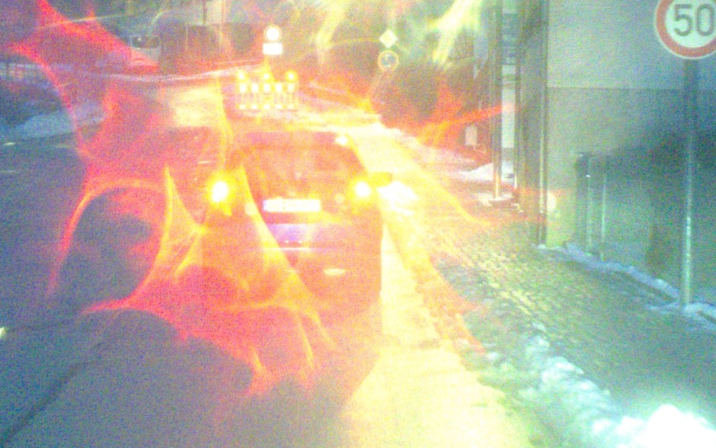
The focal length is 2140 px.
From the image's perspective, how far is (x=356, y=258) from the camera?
18.9 m

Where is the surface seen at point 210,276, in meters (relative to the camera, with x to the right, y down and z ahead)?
(-1.31, 0.46, 18.90)

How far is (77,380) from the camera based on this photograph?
43.2 ft

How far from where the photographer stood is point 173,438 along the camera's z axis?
10.8 meters

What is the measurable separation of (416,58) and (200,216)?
43.1m

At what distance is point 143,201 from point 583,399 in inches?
324

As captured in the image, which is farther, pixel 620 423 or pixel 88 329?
pixel 88 329

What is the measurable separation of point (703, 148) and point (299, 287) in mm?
4228

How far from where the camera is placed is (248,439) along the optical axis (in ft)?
35.6

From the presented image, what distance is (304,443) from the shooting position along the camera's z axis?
10.7m

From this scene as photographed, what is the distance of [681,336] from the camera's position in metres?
14.8

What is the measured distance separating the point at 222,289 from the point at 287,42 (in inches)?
2091

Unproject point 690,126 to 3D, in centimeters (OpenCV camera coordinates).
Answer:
(254, -74, 1634)

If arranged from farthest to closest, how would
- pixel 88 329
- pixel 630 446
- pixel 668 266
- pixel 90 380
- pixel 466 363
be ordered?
pixel 668 266
pixel 88 329
pixel 466 363
pixel 90 380
pixel 630 446

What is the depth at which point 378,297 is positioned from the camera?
1895 cm

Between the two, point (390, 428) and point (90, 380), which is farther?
point (90, 380)

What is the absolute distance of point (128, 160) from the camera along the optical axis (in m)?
18.9

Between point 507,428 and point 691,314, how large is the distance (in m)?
5.28

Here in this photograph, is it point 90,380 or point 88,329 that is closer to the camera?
point 90,380

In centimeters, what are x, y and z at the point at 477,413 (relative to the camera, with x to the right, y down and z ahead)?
(65, 104, 1177)

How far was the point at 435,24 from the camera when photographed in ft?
231

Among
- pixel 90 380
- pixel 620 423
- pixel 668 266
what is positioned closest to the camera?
pixel 620 423

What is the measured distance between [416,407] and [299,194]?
7.03 meters
